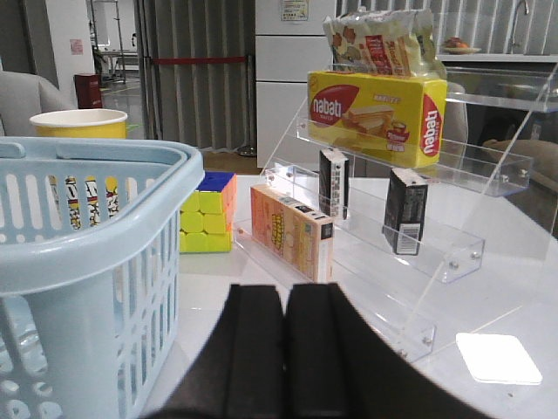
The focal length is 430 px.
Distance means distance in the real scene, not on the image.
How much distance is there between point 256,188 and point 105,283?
0.361m

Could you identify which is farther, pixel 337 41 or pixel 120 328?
pixel 337 41

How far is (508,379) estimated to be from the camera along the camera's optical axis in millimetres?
372

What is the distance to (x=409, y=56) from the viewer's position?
1.558 feet

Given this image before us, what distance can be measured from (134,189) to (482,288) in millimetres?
406

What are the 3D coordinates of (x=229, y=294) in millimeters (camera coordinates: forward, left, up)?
(105, 11, -23)

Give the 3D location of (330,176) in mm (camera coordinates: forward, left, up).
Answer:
(486, -61, 26)

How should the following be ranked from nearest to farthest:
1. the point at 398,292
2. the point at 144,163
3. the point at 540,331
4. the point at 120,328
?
the point at 120,328
the point at 144,163
the point at 540,331
the point at 398,292

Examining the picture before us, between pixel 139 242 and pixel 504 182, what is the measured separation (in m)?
0.314

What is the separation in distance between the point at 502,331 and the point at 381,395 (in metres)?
0.431

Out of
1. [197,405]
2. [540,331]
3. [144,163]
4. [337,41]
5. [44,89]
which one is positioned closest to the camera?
[197,405]

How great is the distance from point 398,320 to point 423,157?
172 millimetres

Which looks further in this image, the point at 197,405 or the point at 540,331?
the point at 540,331

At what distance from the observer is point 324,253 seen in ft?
1.580

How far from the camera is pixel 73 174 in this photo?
395 millimetres

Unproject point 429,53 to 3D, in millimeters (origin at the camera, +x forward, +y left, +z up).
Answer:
(477, -169, 161)

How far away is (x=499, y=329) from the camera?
43.6 cm

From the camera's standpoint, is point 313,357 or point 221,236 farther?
point 221,236

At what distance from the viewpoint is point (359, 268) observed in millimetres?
546

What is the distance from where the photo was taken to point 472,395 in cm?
35.4

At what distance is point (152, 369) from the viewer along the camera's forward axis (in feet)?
1.117

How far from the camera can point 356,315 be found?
96mm
